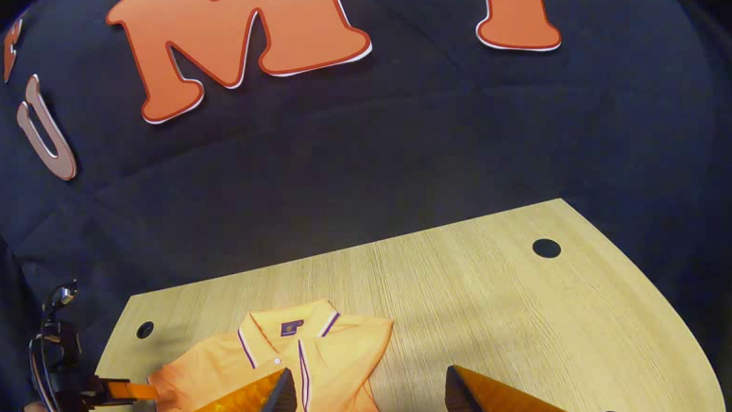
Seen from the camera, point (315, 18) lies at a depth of 0.322 m.
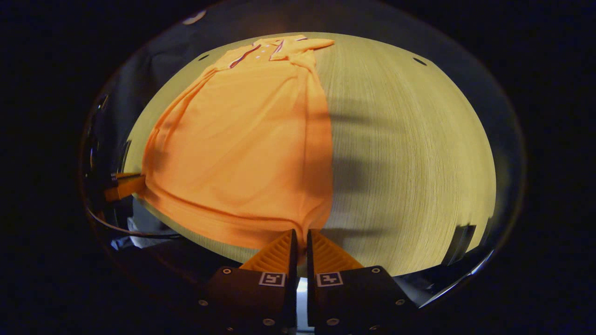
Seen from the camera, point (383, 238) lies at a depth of 0.115 m.
